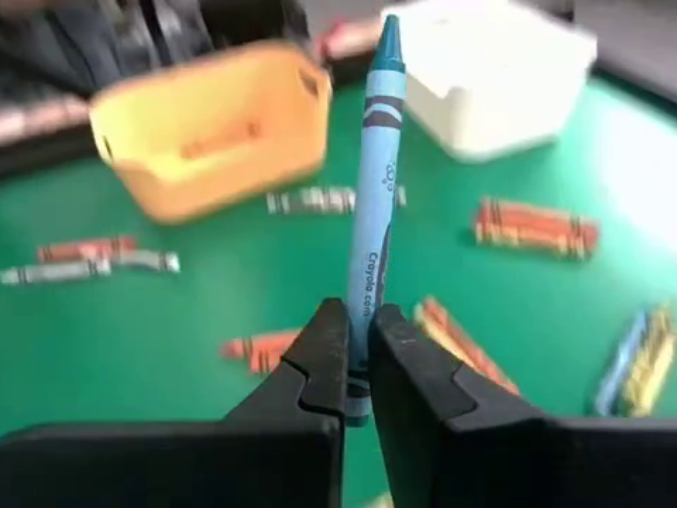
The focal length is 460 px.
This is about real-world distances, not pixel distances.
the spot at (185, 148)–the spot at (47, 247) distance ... 17cm
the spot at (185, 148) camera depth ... 49cm
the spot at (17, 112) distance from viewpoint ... 62cm
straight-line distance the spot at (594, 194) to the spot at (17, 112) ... 72cm
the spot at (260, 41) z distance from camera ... 51cm
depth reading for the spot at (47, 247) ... 40cm
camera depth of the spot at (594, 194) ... 40cm
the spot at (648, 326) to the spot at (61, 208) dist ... 50cm
